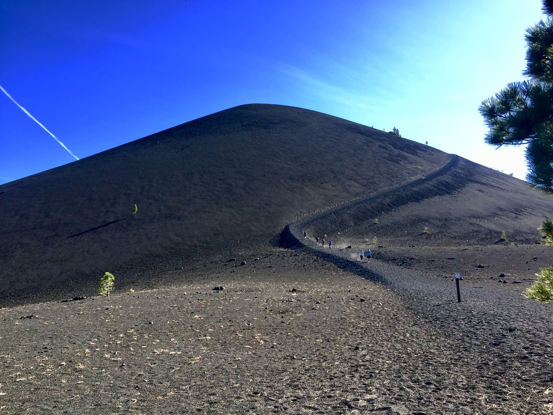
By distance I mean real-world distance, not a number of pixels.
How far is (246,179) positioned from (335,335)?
34.8m

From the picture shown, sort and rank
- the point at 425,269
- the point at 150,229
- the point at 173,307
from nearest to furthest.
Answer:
the point at 173,307 → the point at 425,269 → the point at 150,229

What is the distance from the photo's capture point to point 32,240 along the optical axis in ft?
93.4

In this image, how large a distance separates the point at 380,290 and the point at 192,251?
1665 centimetres

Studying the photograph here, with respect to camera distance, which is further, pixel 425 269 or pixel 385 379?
pixel 425 269

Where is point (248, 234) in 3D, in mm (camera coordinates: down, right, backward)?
(2346, -2394, -28938)

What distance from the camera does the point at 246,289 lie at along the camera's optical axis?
1376cm

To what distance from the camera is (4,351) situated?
6.32 meters

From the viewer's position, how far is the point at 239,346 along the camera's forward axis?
21.8 feet

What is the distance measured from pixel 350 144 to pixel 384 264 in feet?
133

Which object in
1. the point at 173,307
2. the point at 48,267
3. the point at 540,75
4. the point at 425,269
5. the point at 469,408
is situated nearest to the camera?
the point at 469,408

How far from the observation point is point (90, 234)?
29297mm

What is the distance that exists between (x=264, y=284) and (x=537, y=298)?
1195 cm

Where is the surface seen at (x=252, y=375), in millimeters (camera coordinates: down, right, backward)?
(2569, -370, -5086)

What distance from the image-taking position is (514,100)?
4797 mm

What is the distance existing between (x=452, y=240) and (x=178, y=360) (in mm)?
26438

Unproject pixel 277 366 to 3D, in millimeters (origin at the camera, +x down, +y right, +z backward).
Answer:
(2602, 16, -5438)

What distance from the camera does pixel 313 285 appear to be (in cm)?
1489

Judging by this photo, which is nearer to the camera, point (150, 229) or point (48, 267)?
point (48, 267)

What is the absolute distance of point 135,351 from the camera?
20.6 ft

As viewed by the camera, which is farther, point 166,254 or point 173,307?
point 166,254

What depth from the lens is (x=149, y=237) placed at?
2838 centimetres

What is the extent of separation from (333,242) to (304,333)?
19660mm
